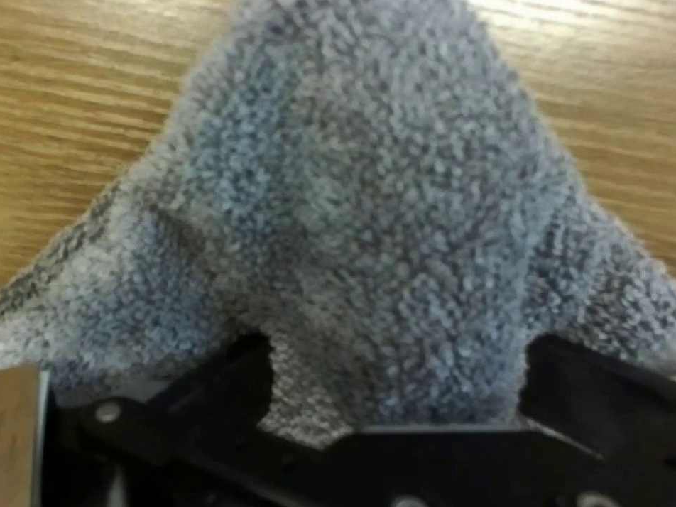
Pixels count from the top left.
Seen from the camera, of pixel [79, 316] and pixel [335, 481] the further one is pixel [79, 316].
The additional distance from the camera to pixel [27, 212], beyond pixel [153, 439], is 48 mm.
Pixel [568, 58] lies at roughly 142 mm from the camera.
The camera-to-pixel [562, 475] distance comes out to 78 mm.
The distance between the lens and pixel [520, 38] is 140 mm.
